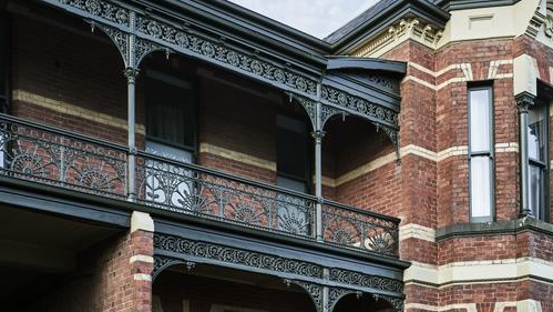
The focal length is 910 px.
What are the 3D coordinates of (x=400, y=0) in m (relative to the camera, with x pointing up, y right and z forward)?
(2.57, 2.06, 15.04)

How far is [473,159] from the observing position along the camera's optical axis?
49.9ft

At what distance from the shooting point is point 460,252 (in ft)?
48.3

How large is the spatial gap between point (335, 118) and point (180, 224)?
5.23 meters

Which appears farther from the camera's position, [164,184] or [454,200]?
[454,200]

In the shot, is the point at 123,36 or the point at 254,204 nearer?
the point at 123,36

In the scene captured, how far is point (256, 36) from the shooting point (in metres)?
13.3

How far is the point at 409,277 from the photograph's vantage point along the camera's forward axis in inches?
576

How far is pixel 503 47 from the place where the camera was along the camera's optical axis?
1529 cm

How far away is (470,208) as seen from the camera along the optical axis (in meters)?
15.0

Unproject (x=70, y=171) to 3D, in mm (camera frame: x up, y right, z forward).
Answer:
(-220, -2917, 12759)

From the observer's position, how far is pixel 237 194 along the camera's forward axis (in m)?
13.9

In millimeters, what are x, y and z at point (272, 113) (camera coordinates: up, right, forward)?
(743, -79, 15982)

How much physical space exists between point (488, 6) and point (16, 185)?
8.77 meters

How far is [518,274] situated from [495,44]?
12.7 feet

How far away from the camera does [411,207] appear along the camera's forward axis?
1479cm

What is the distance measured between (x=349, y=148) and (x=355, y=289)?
10.9 ft

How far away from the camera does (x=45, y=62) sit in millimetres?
13028

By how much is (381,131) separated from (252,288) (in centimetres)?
349

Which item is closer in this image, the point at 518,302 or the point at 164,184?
the point at 164,184

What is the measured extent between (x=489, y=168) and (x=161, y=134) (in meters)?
5.41
